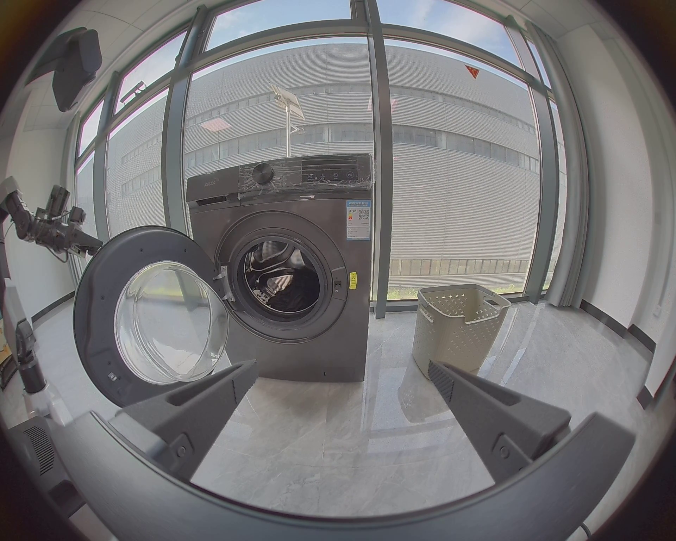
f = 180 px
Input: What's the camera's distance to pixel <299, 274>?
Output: 24 in
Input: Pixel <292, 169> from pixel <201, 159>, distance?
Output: 44 in
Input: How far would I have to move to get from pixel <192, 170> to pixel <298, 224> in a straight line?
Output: 48 in
